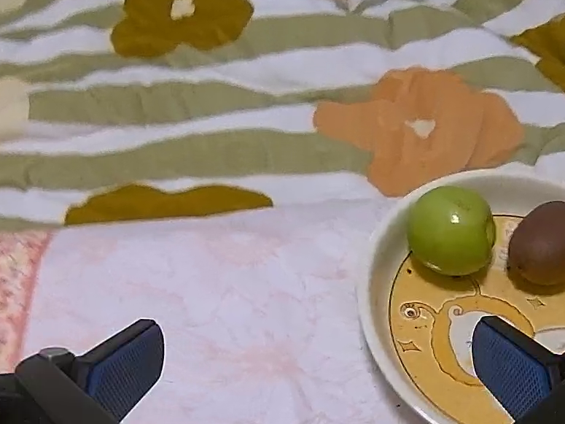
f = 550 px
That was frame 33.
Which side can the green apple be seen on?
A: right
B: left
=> A
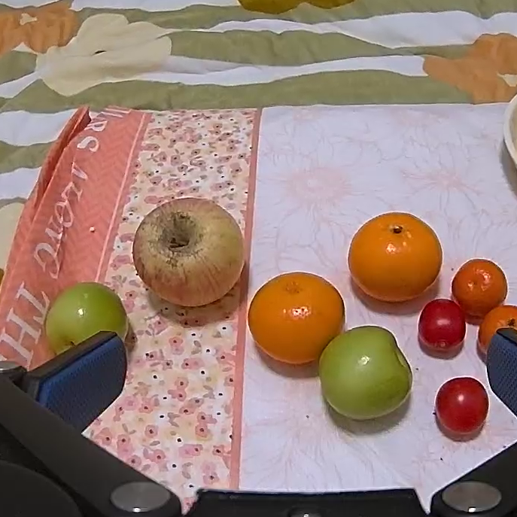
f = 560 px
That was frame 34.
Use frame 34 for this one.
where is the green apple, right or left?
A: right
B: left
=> A
